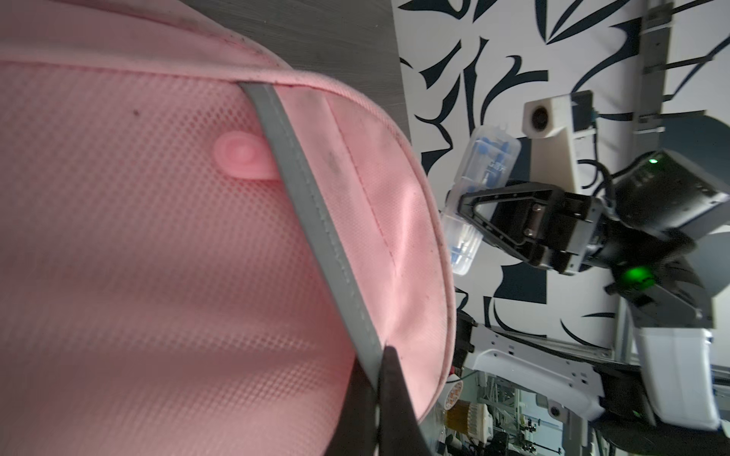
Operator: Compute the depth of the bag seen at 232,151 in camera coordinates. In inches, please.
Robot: ~2.8 in
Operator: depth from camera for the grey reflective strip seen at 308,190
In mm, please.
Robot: ~69 mm
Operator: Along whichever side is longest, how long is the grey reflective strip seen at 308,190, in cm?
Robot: ~8.1 cm
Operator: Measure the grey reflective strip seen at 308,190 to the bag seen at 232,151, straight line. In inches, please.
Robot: ~0.9 in
